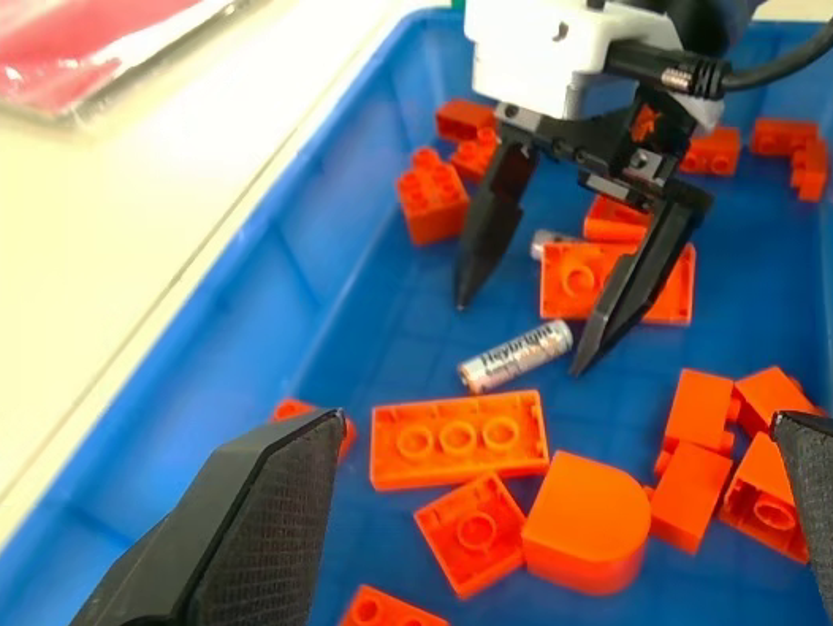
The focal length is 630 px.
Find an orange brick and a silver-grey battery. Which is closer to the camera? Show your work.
Orange brick: at (444, 442), depth ~ 21.1 cm
Silver-grey battery: at (510, 360), depth ~ 23.3 cm
Comparison: 21.1 < 23.3
Answer: orange brick
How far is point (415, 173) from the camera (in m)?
0.288
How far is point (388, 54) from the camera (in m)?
0.290
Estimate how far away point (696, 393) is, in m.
0.212
